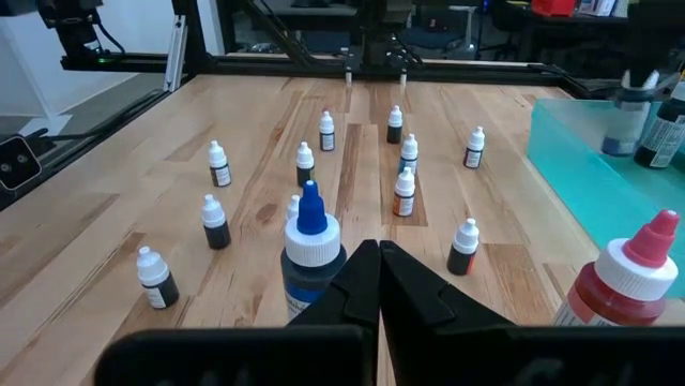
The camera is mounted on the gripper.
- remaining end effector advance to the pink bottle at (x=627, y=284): 3.4 cm
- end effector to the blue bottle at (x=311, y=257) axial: 5.0 cm
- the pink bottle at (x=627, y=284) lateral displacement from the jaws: right by 11.4 cm
